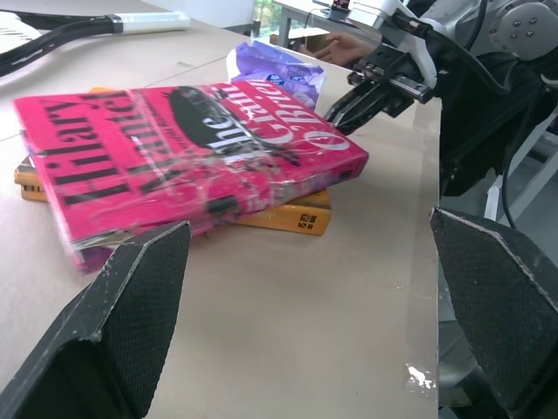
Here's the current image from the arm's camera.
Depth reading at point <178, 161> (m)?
Point <178, 161> appears at a camera distance of 0.226 metres.
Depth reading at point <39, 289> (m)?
Point <39, 289> appears at a camera distance of 0.181 metres.
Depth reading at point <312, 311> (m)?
Point <312, 311> appears at a camera distance of 0.215 metres.
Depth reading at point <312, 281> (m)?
Point <312, 281> appears at a camera distance of 0.233 metres.
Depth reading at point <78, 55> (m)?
Point <78, 55> appears at a camera distance of 0.446 metres.
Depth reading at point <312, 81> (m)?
Point <312, 81> appears at a camera distance of 0.431 metres.
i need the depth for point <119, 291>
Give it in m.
The distance from the camera to point <119, 291> is 0.062 metres.
